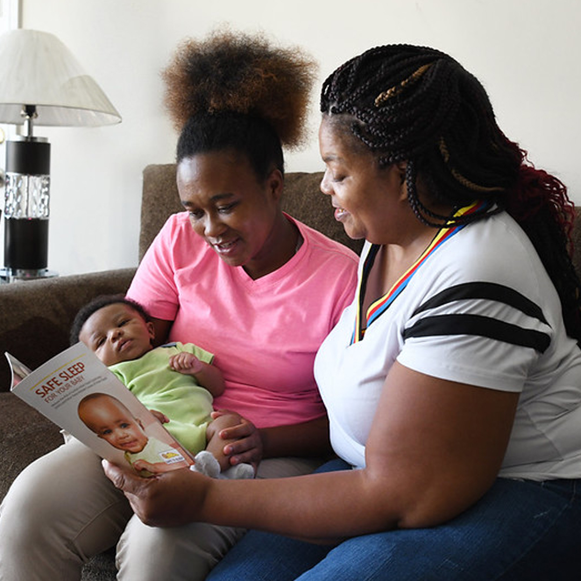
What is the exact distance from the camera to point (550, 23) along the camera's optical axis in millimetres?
1786

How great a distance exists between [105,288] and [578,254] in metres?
1.17

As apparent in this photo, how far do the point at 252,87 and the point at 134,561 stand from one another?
87cm

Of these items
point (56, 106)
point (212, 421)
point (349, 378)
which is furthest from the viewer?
point (56, 106)

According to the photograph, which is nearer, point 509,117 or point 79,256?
point 509,117

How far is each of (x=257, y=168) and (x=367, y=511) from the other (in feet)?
2.37

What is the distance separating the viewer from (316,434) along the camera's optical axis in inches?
58.0

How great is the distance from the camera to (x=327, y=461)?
152 centimetres

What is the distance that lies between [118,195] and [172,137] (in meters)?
0.36

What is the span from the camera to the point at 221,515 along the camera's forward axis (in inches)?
43.4

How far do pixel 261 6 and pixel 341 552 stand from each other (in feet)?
5.88

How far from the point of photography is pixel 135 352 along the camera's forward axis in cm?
155

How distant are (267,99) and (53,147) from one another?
178 cm

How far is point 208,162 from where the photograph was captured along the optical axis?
4.79 ft

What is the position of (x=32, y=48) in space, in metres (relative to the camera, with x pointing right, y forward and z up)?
(-0.80, 2.46, 0.75)

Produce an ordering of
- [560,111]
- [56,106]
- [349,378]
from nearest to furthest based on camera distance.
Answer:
[349,378], [560,111], [56,106]

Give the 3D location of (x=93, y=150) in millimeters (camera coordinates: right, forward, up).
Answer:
(-728, 2949, 518)

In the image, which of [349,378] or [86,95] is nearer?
[349,378]

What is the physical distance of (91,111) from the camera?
2.62 metres

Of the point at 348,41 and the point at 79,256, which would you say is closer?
the point at 348,41

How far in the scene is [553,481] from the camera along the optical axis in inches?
41.3

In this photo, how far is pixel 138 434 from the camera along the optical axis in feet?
3.82

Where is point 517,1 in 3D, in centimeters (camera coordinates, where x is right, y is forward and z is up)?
(52, 183, 66)
